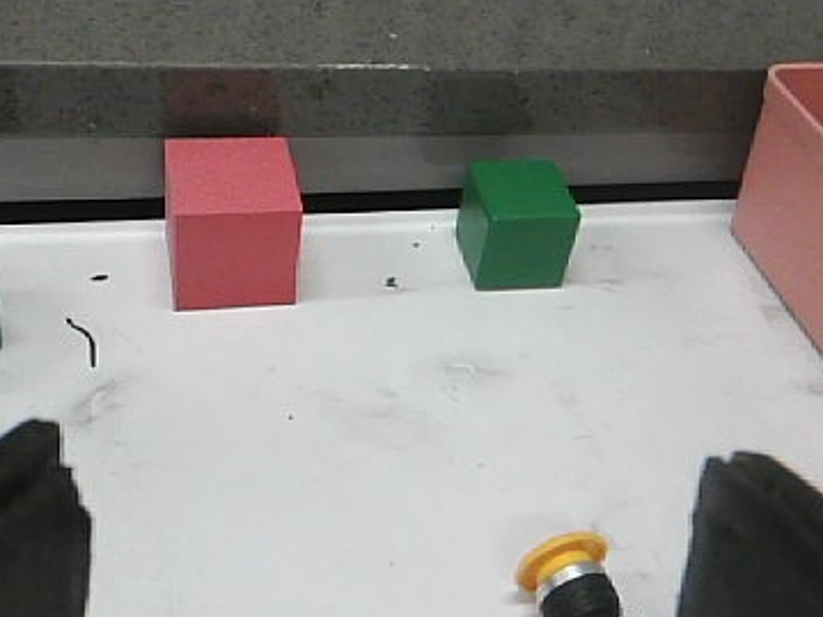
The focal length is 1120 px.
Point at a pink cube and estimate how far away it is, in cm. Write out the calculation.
Location: (232, 193)
Edge pixels: (231, 138), (237, 305)
Size in the image = √((237 − 231)² + (305 − 138)²) = 167 px
Physical size ≈ 8.2 cm
Distance = focal length × physical size ÷ size in the image = 1120 × 8.2 ÷ 167 = 55.0 cm
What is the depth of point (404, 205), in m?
0.633
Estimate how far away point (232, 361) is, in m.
0.526
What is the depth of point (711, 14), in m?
0.656
